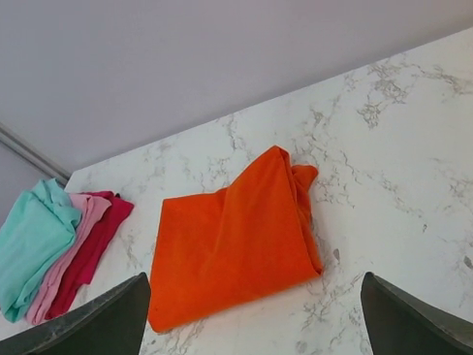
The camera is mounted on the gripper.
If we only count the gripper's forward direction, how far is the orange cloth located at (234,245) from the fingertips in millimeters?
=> 185 millimetres.
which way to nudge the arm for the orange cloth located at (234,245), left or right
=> Left.
